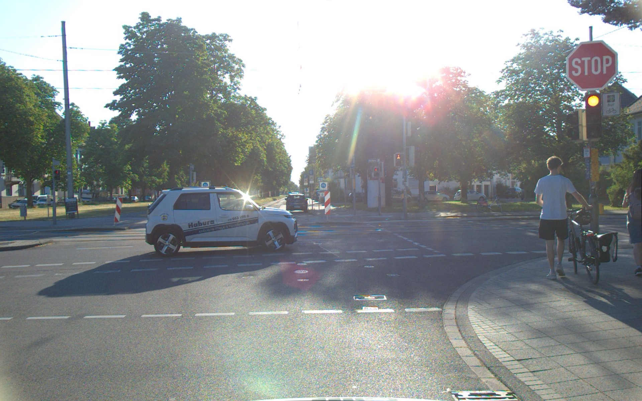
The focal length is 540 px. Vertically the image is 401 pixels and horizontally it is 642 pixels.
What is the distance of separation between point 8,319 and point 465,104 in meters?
31.9

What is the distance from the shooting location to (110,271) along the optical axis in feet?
35.3

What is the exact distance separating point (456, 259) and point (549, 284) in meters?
3.58

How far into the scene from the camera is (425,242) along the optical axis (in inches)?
587

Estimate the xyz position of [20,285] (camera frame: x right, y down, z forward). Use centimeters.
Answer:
(-536, 148, 946)

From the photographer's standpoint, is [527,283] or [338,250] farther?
[338,250]

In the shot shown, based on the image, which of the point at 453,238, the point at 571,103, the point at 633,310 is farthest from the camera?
the point at 571,103

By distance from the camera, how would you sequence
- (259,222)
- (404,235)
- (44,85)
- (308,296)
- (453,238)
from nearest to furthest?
1. (308,296)
2. (259,222)
3. (453,238)
4. (404,235)
5. (44,85)

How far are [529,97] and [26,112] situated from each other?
1923 inches

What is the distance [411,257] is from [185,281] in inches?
200

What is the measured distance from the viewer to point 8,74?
5600 centimetres

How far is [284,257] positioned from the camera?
12418 millimetres

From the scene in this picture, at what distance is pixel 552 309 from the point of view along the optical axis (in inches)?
262

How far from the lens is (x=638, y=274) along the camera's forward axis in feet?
27.4

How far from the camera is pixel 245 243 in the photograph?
13.5m

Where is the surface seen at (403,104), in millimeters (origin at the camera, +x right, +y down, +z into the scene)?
(4882, -5586, 34236)

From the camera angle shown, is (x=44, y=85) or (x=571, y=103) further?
(x=44, y=85)

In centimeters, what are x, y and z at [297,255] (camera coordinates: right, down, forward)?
(-68, 130, 1265)

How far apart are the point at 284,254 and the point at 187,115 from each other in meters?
26.8

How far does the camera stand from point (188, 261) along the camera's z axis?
1199 centimetres

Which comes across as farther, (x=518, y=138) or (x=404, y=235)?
(x=518, y=138)

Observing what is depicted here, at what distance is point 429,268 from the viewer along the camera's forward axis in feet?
34.9

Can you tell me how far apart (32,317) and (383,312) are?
4.43m
